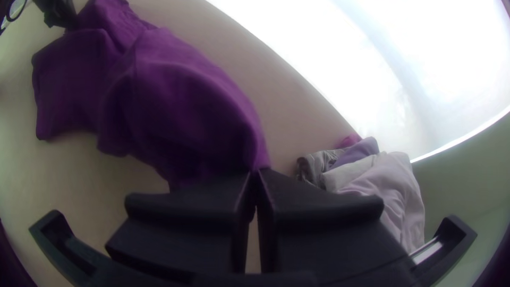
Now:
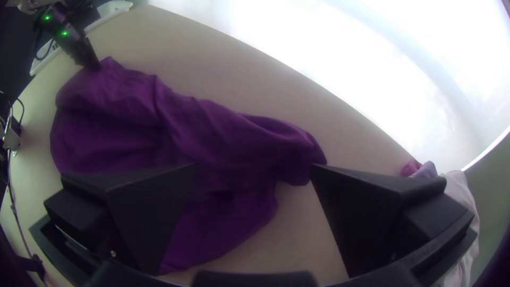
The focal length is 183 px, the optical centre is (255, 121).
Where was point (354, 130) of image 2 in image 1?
[293, 91]
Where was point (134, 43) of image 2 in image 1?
out of view
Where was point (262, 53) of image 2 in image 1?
[215, 8]
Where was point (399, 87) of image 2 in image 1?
[354, 65]
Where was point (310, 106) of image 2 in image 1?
[251, 61]
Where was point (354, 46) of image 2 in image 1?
[314, 18]
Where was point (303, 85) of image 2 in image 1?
[248, 41]
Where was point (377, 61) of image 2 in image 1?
[334, 37]
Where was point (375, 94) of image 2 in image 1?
[327, 67]
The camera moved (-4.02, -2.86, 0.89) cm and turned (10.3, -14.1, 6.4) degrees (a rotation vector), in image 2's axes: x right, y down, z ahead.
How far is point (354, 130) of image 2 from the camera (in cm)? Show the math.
Match in image 1: (293, 91)
Lens distortion: too large to triangulate
Estimated depth ≈ 33.6 cm
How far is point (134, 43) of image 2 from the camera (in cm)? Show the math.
Match in image 1: out of view, so can't triangulate
Estimated depth ≈ 38.4 cm
